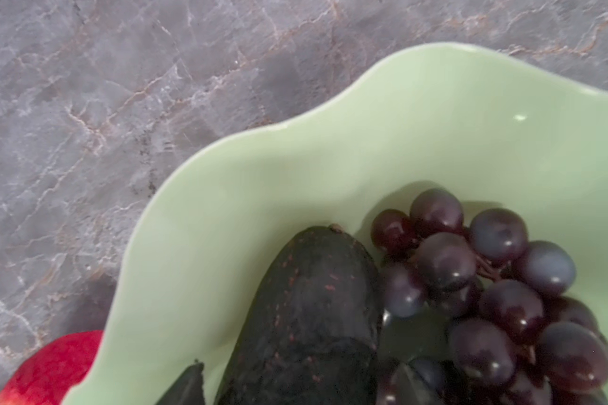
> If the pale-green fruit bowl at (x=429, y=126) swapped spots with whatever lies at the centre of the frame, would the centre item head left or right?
right
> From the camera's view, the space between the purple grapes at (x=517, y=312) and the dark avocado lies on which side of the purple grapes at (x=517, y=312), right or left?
left
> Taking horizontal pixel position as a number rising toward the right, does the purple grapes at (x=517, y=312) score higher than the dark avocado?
yes
